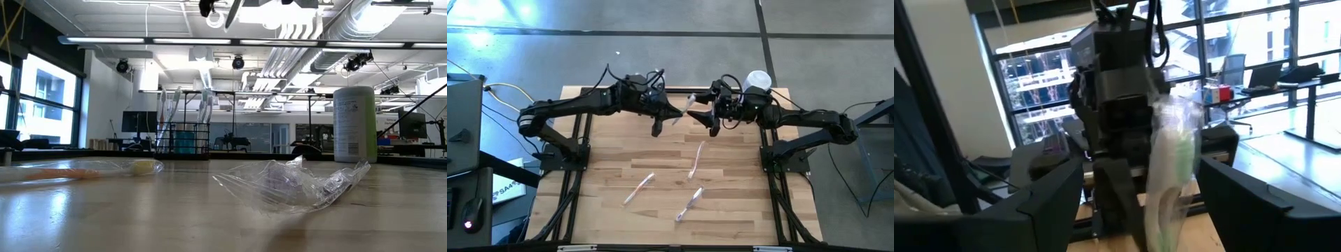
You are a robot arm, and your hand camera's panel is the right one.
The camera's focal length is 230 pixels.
In the camera on the hand, the wrapped brush at (1174, 161) is how much up or down from the gripper center line?
up: 6 millimeters
Where does the wrapped brush at (1174, 161) sit, left or right, with respect to the gripper?
right
